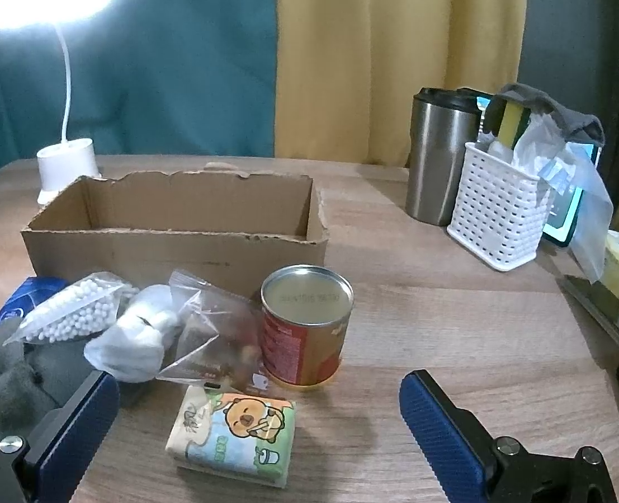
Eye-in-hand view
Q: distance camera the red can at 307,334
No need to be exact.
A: 19 centimeters
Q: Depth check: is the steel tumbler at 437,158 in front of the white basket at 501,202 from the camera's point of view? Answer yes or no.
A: No
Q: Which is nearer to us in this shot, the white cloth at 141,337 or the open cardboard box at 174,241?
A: The white cloth
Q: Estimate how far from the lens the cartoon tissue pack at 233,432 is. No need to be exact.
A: 16 centimeters
